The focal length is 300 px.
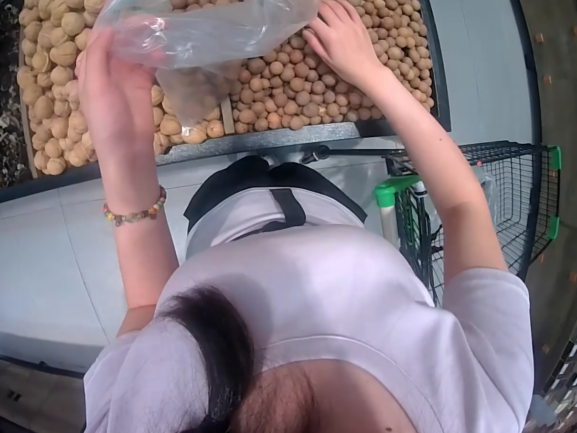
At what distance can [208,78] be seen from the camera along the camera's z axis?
0.359 meters

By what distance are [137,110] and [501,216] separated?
128.3 cm

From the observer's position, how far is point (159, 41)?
16.6cm

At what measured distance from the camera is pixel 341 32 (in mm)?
334

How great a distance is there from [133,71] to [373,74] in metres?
0.295

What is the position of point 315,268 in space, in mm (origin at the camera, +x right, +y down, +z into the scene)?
(21, 40, 221)

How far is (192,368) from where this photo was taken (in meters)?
0.167

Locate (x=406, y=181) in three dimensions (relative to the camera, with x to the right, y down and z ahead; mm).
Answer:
(198, -57, 460)

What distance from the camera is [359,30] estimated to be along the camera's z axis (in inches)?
13.25

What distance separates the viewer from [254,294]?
0.690 ft

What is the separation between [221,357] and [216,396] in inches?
1.00

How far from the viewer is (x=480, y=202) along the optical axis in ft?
0.996

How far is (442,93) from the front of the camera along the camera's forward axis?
45.6 centimetres

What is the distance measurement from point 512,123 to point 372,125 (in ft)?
4.822

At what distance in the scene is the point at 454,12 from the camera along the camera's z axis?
120.1 centimetres

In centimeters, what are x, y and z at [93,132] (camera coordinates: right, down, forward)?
(-14.2, -6.1, 17.4)
